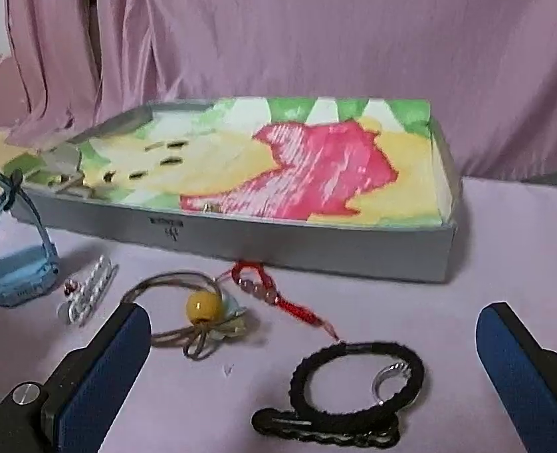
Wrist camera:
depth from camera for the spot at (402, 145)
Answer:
14.6 inches
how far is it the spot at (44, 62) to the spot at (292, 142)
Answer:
63.8 inches
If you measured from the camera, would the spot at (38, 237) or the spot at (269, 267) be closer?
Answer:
The spot at (269, 267)
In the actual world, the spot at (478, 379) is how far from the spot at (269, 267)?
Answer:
5.2 inches
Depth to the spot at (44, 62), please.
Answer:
58.1 inches
